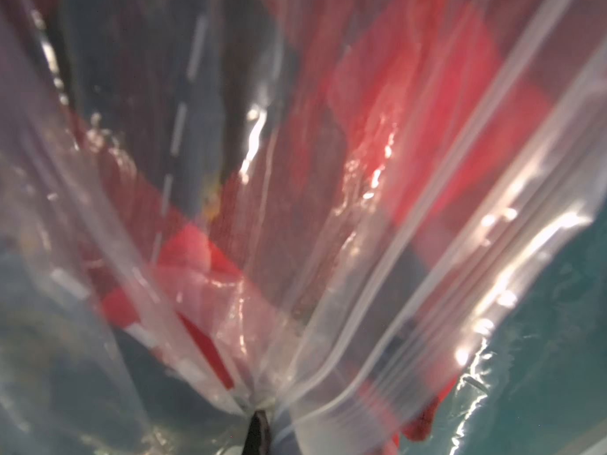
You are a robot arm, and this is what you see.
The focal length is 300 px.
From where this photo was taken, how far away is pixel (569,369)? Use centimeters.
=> around 16.3 centimeters
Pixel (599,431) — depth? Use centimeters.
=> around 18.2 centimeters
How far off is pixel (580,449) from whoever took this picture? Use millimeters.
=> around 180 millimeters
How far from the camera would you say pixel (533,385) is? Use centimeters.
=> around 15.8 centimeters
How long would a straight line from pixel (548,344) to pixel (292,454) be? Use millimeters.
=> around 143 millimeters
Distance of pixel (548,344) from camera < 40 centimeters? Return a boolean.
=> true
